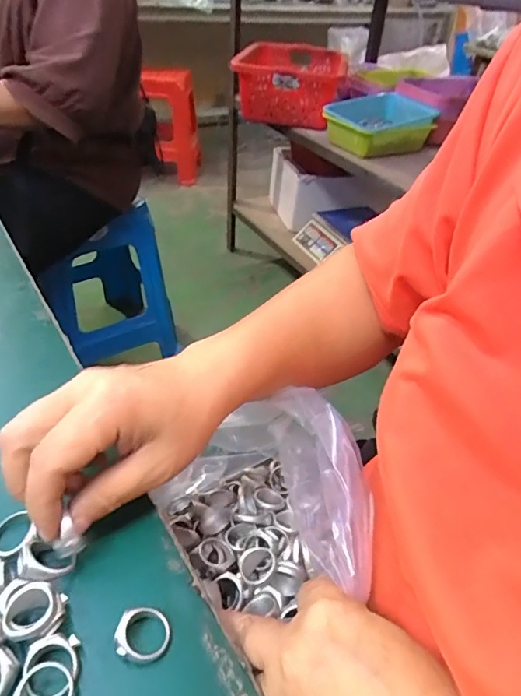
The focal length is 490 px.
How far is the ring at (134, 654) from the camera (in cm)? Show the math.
Edges: (114, 635), (171, 635)
True size ≈ 2.6 cm
Size in the image = 171 − 114 = 57 px
Depth = focal length × true size / size in the image = 490 × 2.6 / 57 = 22.4 cm
